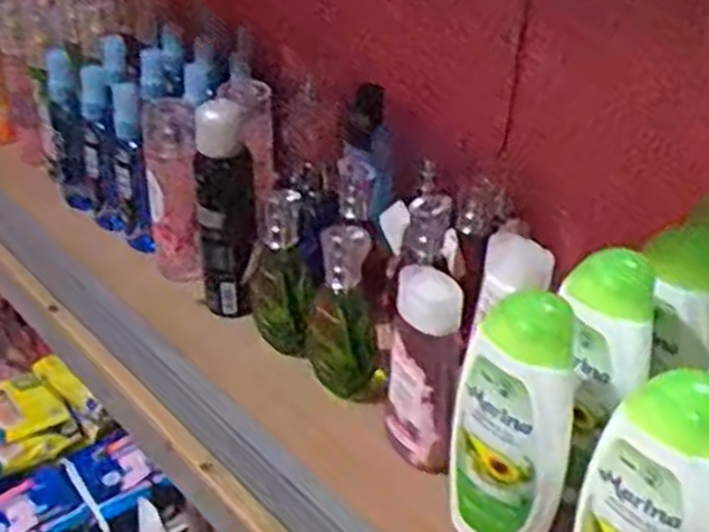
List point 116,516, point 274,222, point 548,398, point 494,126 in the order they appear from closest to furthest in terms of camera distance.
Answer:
point 548,398 → point 274,222 → point 494,126 → point 116,516

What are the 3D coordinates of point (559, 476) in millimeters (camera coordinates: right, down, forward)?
(107, 110, 451)

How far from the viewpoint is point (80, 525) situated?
83.4 centimetres

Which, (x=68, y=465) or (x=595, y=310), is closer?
(x=595, y=310)

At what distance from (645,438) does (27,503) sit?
26.48 inches

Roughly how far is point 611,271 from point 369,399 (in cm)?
22.4

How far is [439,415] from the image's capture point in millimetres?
511

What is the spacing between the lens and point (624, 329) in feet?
1.48

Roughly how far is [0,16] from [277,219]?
1.579 ft

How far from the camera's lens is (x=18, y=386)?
99.6 centimetres

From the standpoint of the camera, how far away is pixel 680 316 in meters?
0.48

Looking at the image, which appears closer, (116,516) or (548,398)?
(548,398)

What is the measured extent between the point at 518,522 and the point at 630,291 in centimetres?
13.8

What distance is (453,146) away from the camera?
26.69 inches

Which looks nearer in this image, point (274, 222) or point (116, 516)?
point (274, 222)

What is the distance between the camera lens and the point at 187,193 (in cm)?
64.2

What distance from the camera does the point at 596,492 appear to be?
1.370ft

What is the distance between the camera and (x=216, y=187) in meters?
0.62

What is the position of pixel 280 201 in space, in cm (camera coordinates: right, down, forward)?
(-4.9, -4.3, 56.9)

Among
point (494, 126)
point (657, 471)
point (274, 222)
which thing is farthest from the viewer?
point (494, 126)

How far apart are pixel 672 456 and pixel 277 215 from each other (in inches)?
11.77

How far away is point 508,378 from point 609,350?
0.220ft

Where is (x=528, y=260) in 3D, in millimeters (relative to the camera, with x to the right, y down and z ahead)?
(104, -3, 518)
